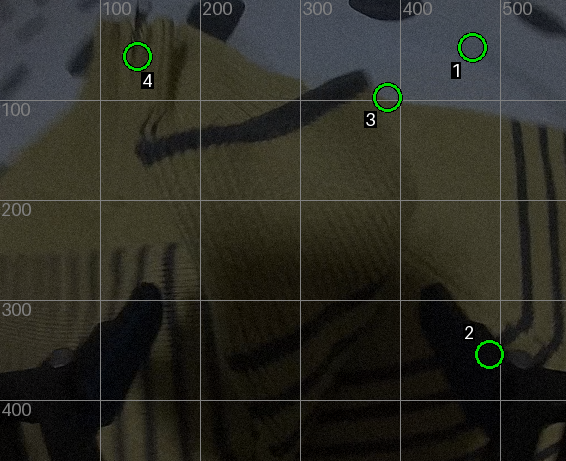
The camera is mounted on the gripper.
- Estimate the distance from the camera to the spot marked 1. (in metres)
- 0.207 m
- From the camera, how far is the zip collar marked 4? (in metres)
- 0.224 m
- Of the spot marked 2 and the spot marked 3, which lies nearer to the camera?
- the spot marked 2
